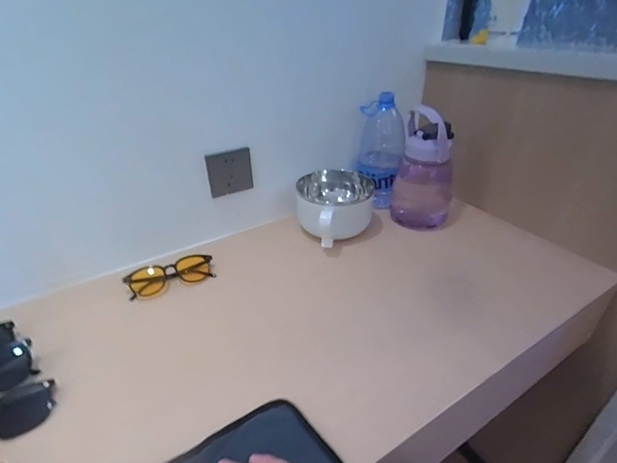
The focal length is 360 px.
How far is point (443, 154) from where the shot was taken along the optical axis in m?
0.67

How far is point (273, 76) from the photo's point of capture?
0.99 metres

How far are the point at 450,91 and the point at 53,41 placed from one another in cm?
87.4

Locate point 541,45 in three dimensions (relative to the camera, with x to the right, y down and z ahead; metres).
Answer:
(0.413, -0.330, 0.641)

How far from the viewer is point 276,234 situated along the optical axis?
716 millimetres

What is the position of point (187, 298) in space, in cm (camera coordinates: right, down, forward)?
(-20.0, 11.0, 59.7)

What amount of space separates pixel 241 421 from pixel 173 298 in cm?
25.5

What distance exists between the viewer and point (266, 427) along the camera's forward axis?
39.8 cm

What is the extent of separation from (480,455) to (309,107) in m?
1.13

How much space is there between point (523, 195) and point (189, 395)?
62.3 cm

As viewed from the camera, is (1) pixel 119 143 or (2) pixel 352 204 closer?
(2) pixel 352 204

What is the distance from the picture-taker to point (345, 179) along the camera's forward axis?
2.407 feet

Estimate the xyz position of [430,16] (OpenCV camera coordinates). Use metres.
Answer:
(0.257, -0.453, 0.765)

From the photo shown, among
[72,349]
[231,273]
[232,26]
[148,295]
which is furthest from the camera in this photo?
[232,26]

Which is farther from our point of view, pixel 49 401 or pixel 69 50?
pixel 69 50

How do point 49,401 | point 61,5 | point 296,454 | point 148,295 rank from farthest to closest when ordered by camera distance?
point 61,5 > point 148,295 > point 49,401 > point 296,454

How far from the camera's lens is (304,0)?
3.035 feet

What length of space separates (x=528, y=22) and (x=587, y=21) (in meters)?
0.11

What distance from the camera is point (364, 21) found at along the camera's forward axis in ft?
2.84

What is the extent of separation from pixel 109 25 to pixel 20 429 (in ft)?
2.72

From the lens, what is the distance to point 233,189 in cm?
69.2

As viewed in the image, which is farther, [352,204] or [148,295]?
[352,204]

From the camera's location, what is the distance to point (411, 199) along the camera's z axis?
76.1 cm
